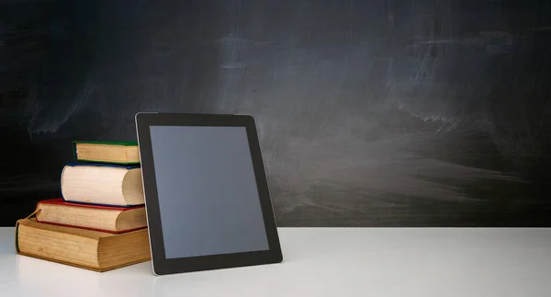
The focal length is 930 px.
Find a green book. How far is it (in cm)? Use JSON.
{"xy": [106, 152], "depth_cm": 140.2}
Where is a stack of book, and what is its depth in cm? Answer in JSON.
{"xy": [92, 211], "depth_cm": 139.1}
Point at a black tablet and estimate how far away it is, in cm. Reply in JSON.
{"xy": [206, 192], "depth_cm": 138.8}
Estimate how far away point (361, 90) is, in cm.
178.9
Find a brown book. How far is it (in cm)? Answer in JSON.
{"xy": [81, 245], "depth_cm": 134.7}
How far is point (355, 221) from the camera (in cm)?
180.0
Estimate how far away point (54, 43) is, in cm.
184.6
